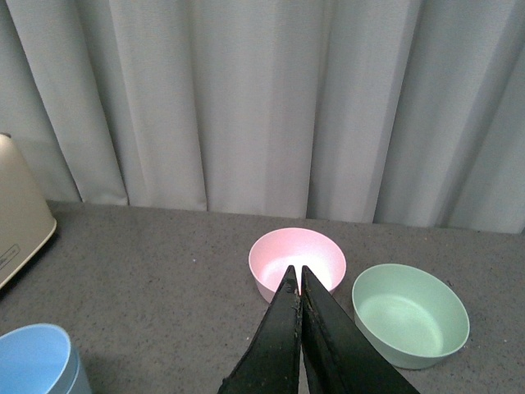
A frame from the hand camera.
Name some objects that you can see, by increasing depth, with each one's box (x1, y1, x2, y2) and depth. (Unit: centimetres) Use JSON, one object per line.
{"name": "blue plastic cup", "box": [0, 323, 92, 394], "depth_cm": 26.8}
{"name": "green plastic cup", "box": [352, 263, 469, 369], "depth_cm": 37.5}
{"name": "beige appliance", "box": [0, 134, 57, 288], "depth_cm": 44.1}
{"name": "pink plastic cup", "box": [249, 227, 346, 303], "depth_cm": 44.5}
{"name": "gray curtain", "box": [0, 0, 525, 233], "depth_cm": 47.6}

